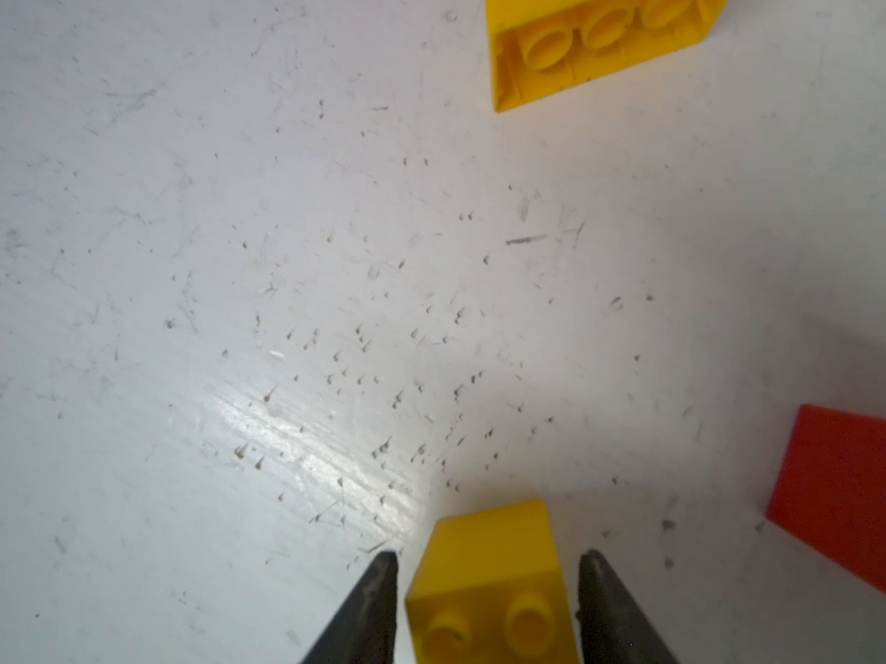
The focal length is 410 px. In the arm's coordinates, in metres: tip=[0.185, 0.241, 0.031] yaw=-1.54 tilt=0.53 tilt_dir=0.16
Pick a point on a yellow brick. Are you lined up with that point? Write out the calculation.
Yellow brick: pixel (489, 620)
Where the gripper would land: (491, 573)
Gap right in the image ≈ 0.001 m
Gap up in the image ≈ 0.001 m
Image right, in the arm's axes = (cos(yaw), sin(yaw)) = (cos(-1.54), sin(-1.54)) = (0.031, -1.000)
Image up, in the arm's axes = (-sin(yaw), cos(yaw)) = (1.000, 0.031)
Move = gap right · image right + gap up · image up = 0.001 · (0.031, -1.000) + 0.001 · (1.000, 0.031) = (0.001, -0.001) m
Goal = tip + move = (0.185, 0.241) + (0.001, -0.001) = (0.186, 0.240) m
Distance to move = √(0.001² + (-0.001)²) = 0.001 m
Lined up (within 0.02 m)? 0.001 < 0.02, so yes
